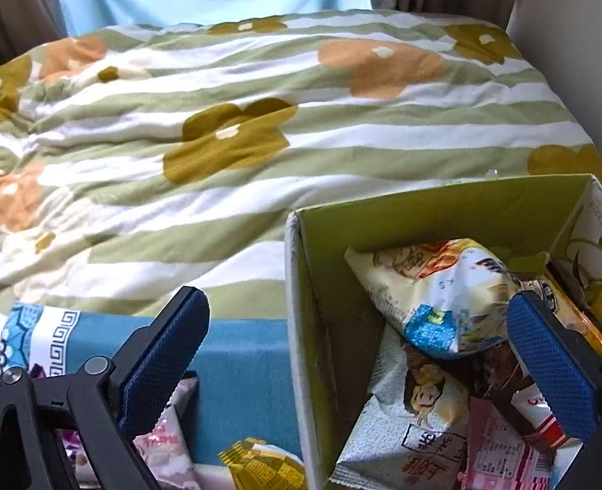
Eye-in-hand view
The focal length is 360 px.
Can you see whether point (280, 363) or point (83, 260) is farther from the camera?
=> Point (83, 260)
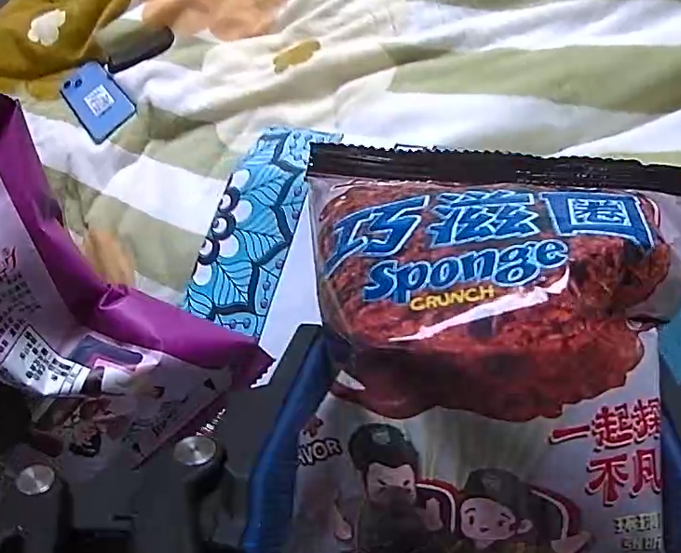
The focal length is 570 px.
Can you see whether point (657, 98) or point (233, 66) is farther from the camera?
=> Point (233, 66)
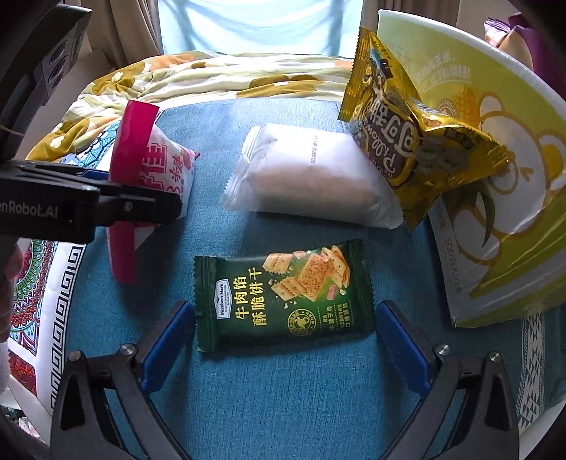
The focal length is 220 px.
Can you see whether point (217, 115) or point (210, 203) is farther from the camera?
=> Point (217, 115)
